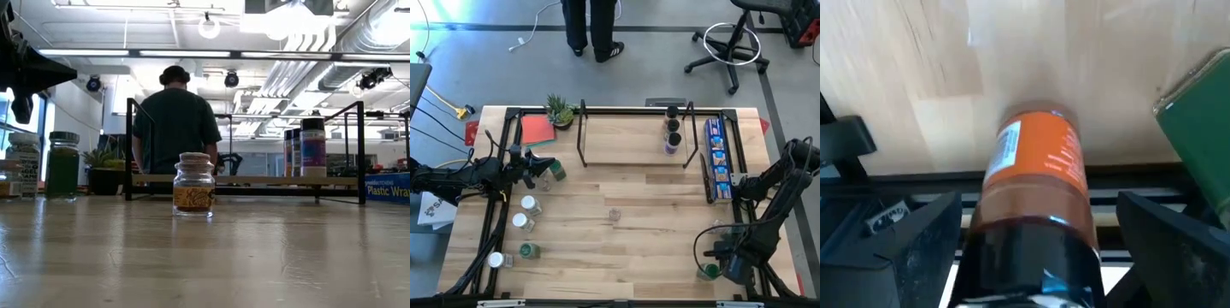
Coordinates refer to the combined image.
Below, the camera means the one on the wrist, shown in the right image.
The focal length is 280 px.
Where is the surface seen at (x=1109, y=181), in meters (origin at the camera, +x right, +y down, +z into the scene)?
(0.049, 0.016, 0.161)

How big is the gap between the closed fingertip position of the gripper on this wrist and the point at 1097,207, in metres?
0.073

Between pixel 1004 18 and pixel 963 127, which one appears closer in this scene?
pixel 1004 18

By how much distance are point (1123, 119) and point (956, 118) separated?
91mm

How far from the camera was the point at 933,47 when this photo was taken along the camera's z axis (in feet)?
0.437

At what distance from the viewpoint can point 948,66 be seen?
0.453 feet

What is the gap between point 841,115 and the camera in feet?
0.528

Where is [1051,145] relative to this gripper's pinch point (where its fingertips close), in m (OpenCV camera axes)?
(0.005, -0.022, 0.010)

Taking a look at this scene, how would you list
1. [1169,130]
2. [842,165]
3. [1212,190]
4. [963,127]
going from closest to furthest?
[1212,190]
[1169,130]
[963,127]
[842,165]

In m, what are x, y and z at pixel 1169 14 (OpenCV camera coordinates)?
(0.061, -0.058, 0.117)

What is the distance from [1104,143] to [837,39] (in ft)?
0.490

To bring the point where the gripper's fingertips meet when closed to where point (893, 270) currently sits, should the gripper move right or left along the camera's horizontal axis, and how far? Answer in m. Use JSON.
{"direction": "left", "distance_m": 0.035}

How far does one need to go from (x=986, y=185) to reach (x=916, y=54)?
77mm

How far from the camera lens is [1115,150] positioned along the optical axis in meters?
0.159

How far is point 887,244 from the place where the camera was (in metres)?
0.063

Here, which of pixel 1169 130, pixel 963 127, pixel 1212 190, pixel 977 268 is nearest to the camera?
pixel 977 268

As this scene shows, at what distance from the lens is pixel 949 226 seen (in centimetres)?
8.9

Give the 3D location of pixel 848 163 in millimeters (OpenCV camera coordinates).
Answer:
(-117, 7, 179)

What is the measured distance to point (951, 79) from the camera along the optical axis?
5.59 inches

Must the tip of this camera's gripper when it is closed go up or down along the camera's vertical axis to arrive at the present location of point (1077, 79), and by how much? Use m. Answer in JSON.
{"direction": "up", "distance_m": 0.055}

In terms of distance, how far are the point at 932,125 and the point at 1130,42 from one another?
0.112 metres

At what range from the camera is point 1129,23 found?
0.120 meters

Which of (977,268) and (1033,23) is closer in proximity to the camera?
(977,268)

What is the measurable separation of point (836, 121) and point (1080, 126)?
0.143 metres

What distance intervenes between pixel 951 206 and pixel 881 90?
95 mm

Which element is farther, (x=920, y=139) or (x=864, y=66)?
(x=920, y=139)

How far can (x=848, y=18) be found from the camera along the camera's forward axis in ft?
0.420
